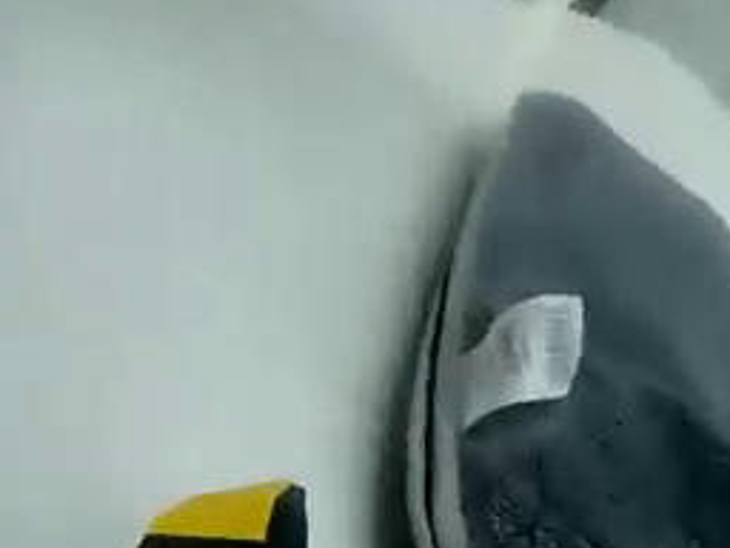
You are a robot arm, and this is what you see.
1. How do the point at (548, 283) and the point at (223, 418) compare, which is closer to the camera?
The point at (223, 418).
2. Is it the point at (226, 264) or the point at (528, 349) that's farther from the camera?
The point at (226, 264).
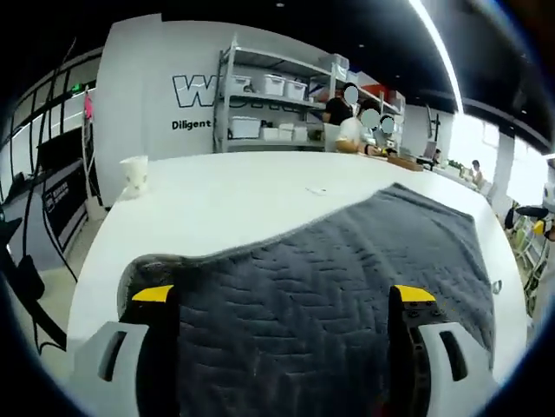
3. How do the point at (421, 197) and the point at (388, 253) compare, which is closer to the camera?
The point at (388, 253).
4. Is it the point at (191, 147) or the point at (332, 279) that's farther from the camera?
The point at (191, 147).
